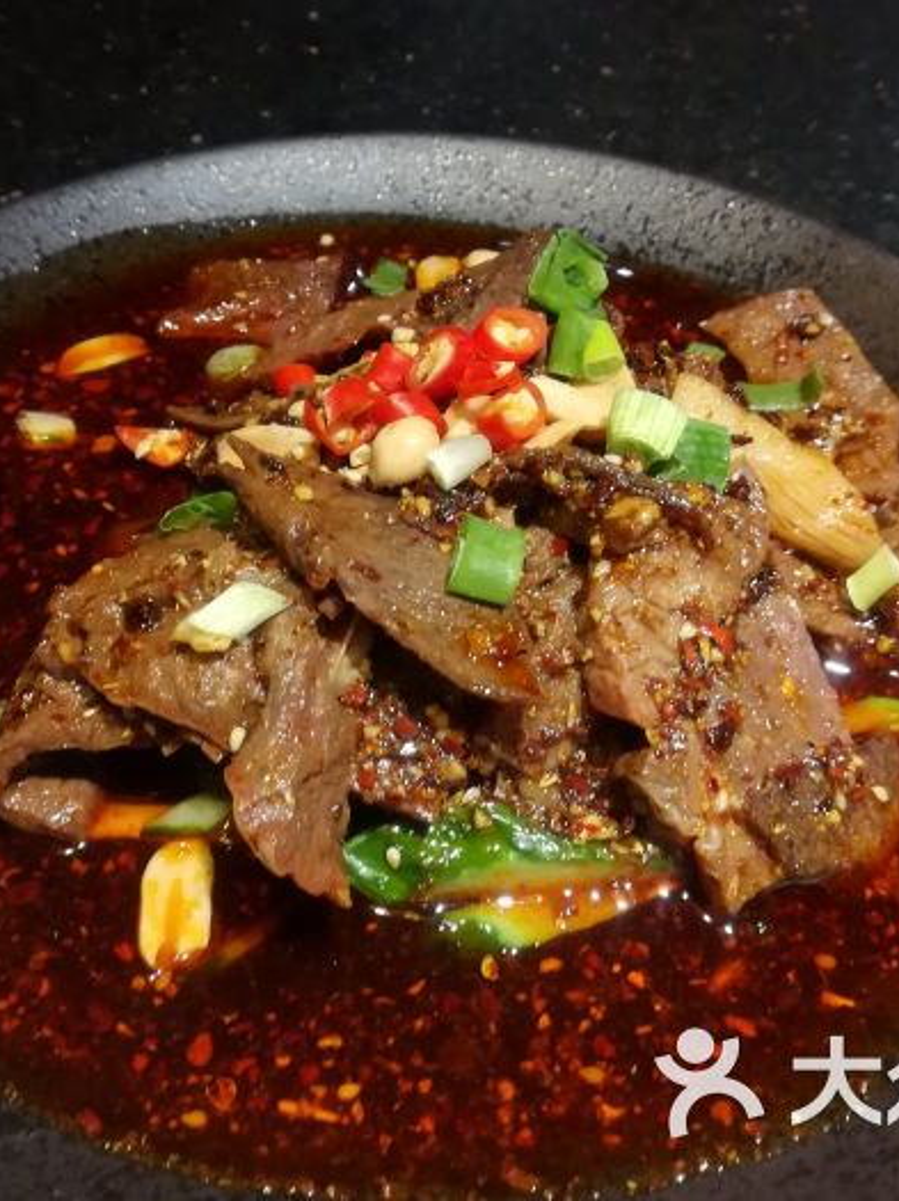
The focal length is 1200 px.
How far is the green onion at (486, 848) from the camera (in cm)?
18.4
